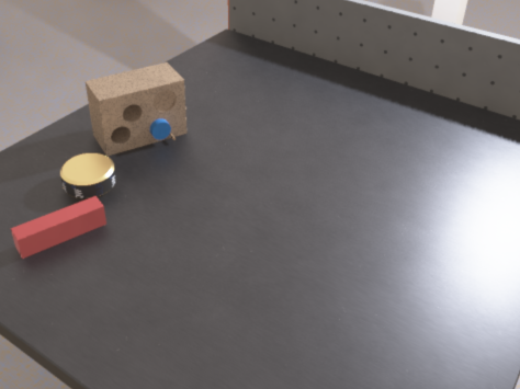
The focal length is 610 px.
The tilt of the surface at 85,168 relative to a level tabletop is 0 degrees.
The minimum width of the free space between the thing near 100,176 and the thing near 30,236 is 3.8 centimeters.
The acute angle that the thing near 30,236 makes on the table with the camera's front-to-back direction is 53 degrees.
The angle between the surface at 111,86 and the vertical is 90 degrees.
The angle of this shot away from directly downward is 51 degrees.
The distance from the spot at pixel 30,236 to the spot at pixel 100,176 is 15.3 centimeters.
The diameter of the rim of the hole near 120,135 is 3.6 centimeters.
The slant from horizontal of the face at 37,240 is 90 degrees.
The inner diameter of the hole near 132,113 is 3.5 centimeters.
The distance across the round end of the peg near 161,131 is 3.6 centimeters.
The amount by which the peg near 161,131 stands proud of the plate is 1.3 centimeters.
